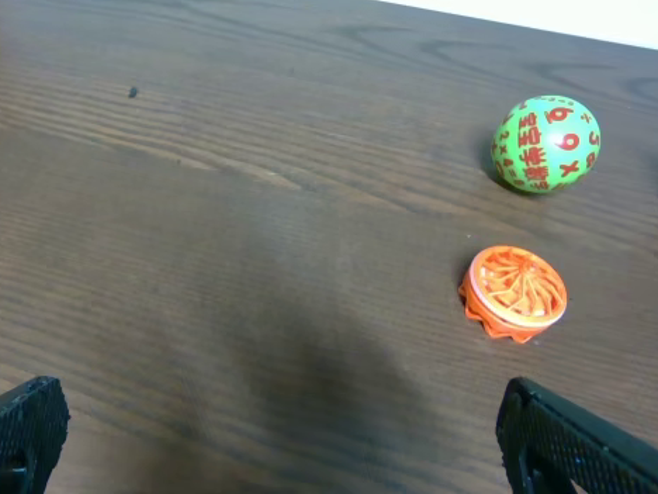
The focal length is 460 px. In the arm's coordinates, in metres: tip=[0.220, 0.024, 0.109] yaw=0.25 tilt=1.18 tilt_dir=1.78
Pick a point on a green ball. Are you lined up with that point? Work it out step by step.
Green ball: pixel (544, 148)
Where the gripper would land if lowered straight down: below the picture
Gap right in the picture ≈ 0.181 m
Gap up in the picture ≈ 0.200 m
Picture right, in the arm's axes = (cos(yaw), sin(yaw)) = (cos(0.25), sin(0.25)) = (0.969, 0.247)
Picture up, in the arm's axes = (-sin(yaw), cos(yaw)) = (-0.247, 0.969)
Move = gap right * picture right + gap up * picture up = 0.181 * (0.969, 0.247) + 0.200 * (-0.247, 0.969) = (0.126, 0.239) m
Target = tip + move = (0.220, 0.024) + (0.126, 0.239) = (0.346, 0.263) m
Distance to move = sqrt(0.126^2 + 0.239^2) = 0.270 m
Lined up (within 0.02 m)? 0.270 >= 0.02, so no
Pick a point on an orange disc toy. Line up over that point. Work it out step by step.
Orange disc toy: pixel (513, 292)
Where the gripper would land if lowered straight down: below the picture
Gap right in the picture ≈ 0.138 m
Gap up in the picture ≈ 0.103 m
Picture right, in the arm's axes = (cos(yaw), sin(yaw)) = (cos(0.25), sin(0.25)) = (0.969, 0.247)
Picture up, in the arm's axes = (-sin(yaw), cos(yaw)) = (-0.247, 0.969)
Move = gap right * picture right + gap up * picture up = 0.138 * (0.969, 0.247) + 0.103 * (-0.247, 0.969) = (0.108, 0.134) m
Target = tip + move = (0.220, 0.024) + (0.108, 0.134) = (0.328, 0.158) m
Distance to move = sqrt(0.108^2 + 0.134^2) = 0.172 m
Lined up before the move (within 0.02 m)? 0.172 >= 0.02, so no
